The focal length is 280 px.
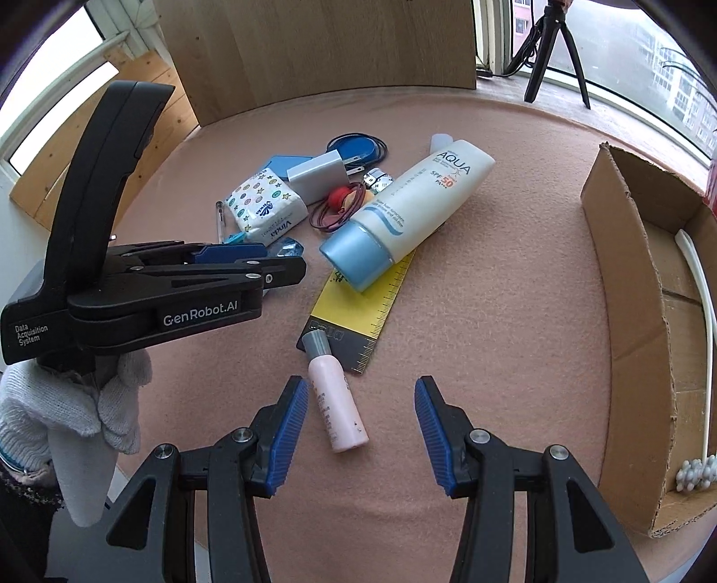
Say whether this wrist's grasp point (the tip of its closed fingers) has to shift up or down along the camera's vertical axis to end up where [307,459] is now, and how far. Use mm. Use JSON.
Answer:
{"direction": "down", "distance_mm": 52}

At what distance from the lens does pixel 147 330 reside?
0.252ft

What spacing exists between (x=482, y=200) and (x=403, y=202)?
0.081 meters

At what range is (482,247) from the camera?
0.177 meters

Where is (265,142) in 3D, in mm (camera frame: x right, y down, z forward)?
(-126, -226, 304)

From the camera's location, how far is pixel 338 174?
205 millimetres

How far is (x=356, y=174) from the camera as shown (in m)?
0.232

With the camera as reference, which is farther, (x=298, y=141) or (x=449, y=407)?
(x=298, y=141)

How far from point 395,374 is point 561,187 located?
0.728 feet

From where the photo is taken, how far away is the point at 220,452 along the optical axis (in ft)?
0.217

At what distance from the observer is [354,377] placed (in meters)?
0.162

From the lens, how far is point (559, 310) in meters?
0.148

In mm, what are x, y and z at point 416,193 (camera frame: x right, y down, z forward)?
(36, -74, 160)

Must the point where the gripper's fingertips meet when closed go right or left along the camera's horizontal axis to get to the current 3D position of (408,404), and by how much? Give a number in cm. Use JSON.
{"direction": "right", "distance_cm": 2.6}

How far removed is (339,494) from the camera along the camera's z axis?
13.5 cm

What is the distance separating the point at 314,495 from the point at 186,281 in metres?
0.135

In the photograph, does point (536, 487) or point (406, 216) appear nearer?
point (536, 487)

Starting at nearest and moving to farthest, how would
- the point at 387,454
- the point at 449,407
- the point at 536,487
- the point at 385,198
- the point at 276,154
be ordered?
1. the point at 536,487
2. the point at 449,407
3. the point at 387,454
4. the point at 385,198
5. the point at 276,154

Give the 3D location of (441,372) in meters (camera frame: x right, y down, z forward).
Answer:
(0.047, 0.035, 0.152)

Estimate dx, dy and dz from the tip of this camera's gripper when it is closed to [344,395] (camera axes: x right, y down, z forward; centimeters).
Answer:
(-0.9, 0.8, 1.4)

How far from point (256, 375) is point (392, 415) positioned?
0.309 ft

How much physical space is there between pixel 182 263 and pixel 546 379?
0.787 ft

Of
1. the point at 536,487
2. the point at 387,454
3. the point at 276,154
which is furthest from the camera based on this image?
the point at 276,154

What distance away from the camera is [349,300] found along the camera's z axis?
0.181m

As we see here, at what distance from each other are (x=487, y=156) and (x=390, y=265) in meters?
0.113

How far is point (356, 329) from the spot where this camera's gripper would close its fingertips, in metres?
0.050

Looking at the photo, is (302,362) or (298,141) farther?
(298,141)
